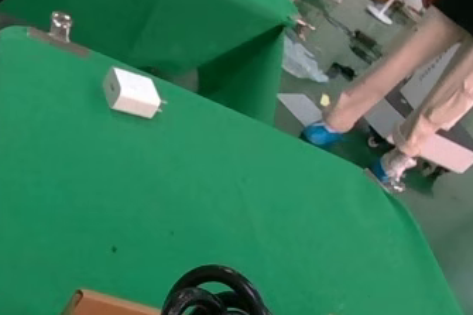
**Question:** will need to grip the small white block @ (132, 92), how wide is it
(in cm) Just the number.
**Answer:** 6.4

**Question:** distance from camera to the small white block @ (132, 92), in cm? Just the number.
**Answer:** 60.1

